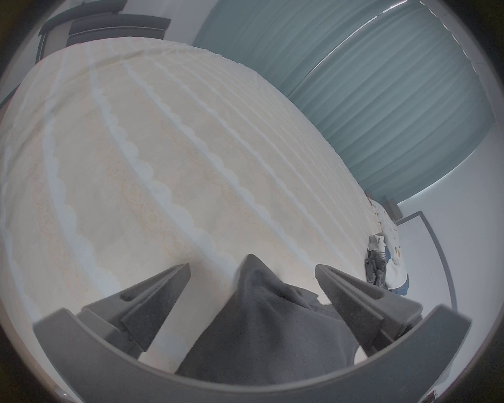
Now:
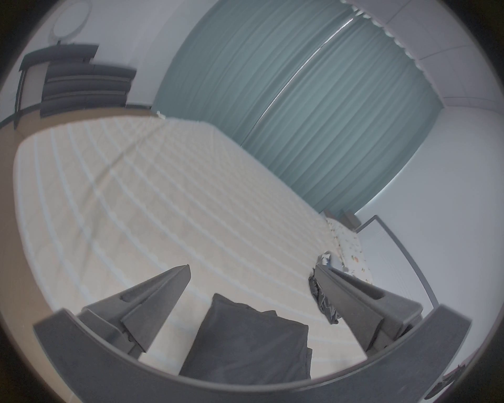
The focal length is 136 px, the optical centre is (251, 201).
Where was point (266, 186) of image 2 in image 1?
[317, 139]
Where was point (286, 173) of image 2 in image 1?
[333, 139]
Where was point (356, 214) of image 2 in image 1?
[399, 205]
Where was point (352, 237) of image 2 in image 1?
[393, 228]
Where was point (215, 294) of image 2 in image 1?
[254, 263]
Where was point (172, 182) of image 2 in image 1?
[203, 83]
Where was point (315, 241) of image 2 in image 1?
[366, 219]
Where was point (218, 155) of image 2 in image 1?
[264, 90]
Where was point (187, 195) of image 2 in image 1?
[224, 100]
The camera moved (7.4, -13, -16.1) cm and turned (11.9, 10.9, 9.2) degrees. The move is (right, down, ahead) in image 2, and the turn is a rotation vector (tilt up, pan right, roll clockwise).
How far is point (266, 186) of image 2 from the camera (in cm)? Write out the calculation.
Same point in image 1: (317, 139)
Lens distortion: too large to triangulate
Depth by eye ~ 94.8 cm
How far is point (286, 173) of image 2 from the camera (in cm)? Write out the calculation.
Same point in image 1: (333, 139)
Lens distortion: too large to triangulate
Depth by eye ~ 158.8 cm
